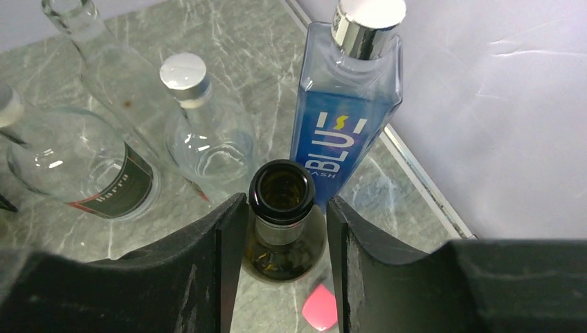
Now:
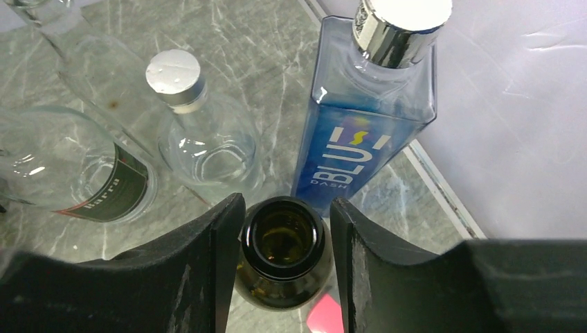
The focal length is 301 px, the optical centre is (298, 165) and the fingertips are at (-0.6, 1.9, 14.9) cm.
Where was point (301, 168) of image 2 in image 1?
[294, 158]
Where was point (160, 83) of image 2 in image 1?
[172, 81]
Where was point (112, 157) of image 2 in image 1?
[121, 158]
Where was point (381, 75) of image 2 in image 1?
[357, 67]
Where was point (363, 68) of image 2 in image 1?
[342, 62]
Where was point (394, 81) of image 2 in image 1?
[368, 72]
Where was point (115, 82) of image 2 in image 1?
[130, 85]
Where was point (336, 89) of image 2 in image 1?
[320, 79]
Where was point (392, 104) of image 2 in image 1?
[367, 91]
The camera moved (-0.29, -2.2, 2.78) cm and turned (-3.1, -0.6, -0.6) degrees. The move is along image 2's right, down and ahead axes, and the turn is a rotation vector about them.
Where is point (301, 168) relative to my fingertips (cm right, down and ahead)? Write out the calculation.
Match in image 1: (294, 158)
Lens distortion: small
Corrected for the turn = (294, 158) rotated by (3.1, 0.6, 0.6) degrees = (297, 142)
Shift in y = 142 − 168 = -26 px
Pixels from centre = 142 − 165 = -23 px
Depth = (focal length × move down − pixels from centre × move ahead) / shift = (301 × (-2.2) − (-23) × 2.78) / (-26) = (-662.2 − (-63.94)) / (-26) = -598.26 / (-26) = 23.0 cm
Right of the camera = (x − centre x) × depth / focal length = (301 − 298) × 23.0 / 301 = 0.2 cm
Down from the camera = (y − centre y) × depth / focal length = (168 − 165) × 23.0 / 301 = 0.2 cm
Offset = (right, down, depth) − fingertips = (0.2, 0.2, 23.0) − (-0.6, 1.9, 14.9) = (0.8, -1.7, 8.1) cm
Between the fingers? no
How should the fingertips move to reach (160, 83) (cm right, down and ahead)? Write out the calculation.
Match in image 1: (172, 81)
Lens distortion: small
Corrected for the turn = (172, 81) rotated by (3.1, 0.6, 0.6) degrees = (175, 62)
Shift in y = 62 − 83 = -21 px
Pixels from centre = 62 − 165 = -103 px
Depth = (focal length × move down − pixels from centre × move ahead) / shift = (301 × (-2.2) − (-103) × 2.78) / (-21) = (-662.2 − (-286.34)) / (-21) = -375.86 / (-21) = 17.9 cm
Right of the camera = (x − centre x) × depth / focal length = (160 − 298) × 17.9 / 301 = -8.2 cm
Down from the camera = (y − centre y) × depth / focal length = (83 − 165) × 17.9 / 301 = -4.9 cm
Offset = (right, down, depth) − fingertips = (-8.2, -4.9, 17.9) − (-0.6, 1.9, 14.9) = (-7.6, -6.8, 3.0) cm
Between the fingers? no
